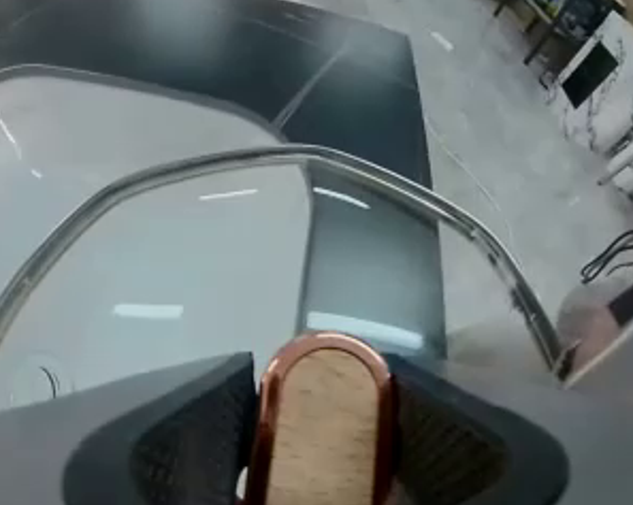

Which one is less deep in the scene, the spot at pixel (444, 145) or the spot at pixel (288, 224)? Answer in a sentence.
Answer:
Comparing the spot at pixel (444, 145) and the spot at pixel (288, 224), the smaller distance from the camera belongs to the spot at pixel (288, 224).
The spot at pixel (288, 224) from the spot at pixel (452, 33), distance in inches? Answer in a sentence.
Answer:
From the spot at pixel (288, 224) to the spot at pixel (452, 33) it is 101.6 in.
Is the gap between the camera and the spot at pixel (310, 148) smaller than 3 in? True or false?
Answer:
false
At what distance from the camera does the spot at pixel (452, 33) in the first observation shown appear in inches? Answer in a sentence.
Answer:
In camera coordinates, the spot at pixel (452, 33) in the first observation shown has a depth of 76.0 in.
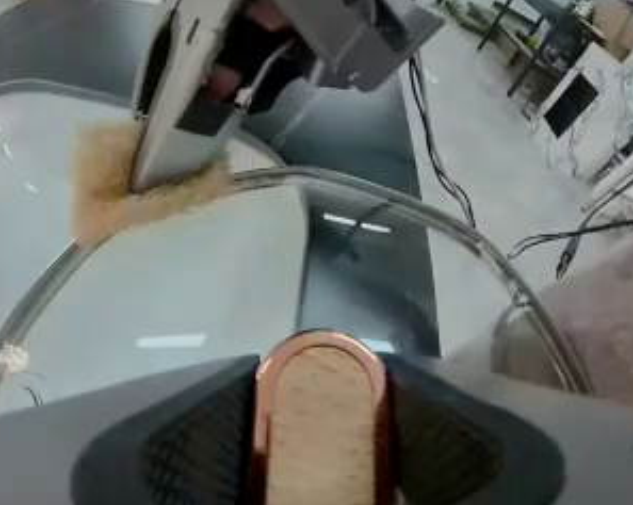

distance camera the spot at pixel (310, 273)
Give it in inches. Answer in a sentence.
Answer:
In camera coordinates, the spot at pixel (310, 273) has a depth of 7.0 in.
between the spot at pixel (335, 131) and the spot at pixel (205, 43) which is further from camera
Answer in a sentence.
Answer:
Of the two, the spot at pixel (335, 131) and the spot at pixel (205, 43), the farther is the spot at pixel (335, 131).
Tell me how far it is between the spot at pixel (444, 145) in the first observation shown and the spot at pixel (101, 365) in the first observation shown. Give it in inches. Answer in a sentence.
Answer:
The spot at pixel (101, 365) in the first observation shown lies at a distance from the spot at pixel (444, 145) in the first observation shown of about 61.1 in.
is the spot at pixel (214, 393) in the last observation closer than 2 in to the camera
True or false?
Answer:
false
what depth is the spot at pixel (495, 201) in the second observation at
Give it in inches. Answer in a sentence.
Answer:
The spot at pixel (495, 201) in the second observation sits 60.8 in from the camera.
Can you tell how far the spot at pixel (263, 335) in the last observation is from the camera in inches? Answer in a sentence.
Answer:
The camera depth at the spot at pixel (263, 335) in the last observation is 6.2 in.
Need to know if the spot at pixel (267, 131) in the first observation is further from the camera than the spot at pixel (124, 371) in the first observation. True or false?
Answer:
false
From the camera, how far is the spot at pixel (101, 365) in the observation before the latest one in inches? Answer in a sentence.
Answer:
Relative to the camera, the spot at pixel (101, 365) in the observation before the latest one sits at a depth of 9.8 in.
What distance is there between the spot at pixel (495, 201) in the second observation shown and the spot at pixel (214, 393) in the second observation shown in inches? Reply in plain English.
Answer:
Straight-line distance, the spot at pixel (495, 201) in the second observation shown to the spot at pixel (214, 393) in the second observation shown: 70.1 in.
